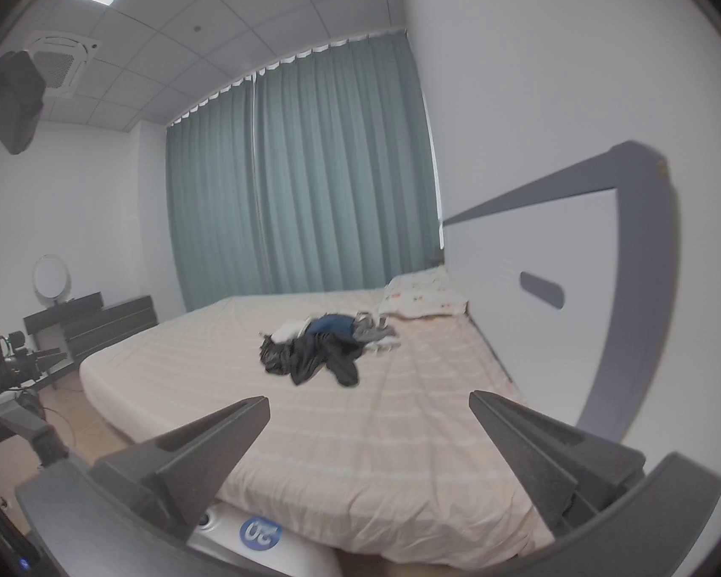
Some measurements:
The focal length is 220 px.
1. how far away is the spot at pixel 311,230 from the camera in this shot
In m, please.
about 2.008 meters
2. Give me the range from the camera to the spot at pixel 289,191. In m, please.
about 1.957 meters
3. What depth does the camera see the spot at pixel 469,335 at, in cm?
about 72.6 centimeters
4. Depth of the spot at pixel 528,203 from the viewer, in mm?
about 329 millimeters
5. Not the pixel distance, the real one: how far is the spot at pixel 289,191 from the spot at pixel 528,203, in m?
about 2.064 meters
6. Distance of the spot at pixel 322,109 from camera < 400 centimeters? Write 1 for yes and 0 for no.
1
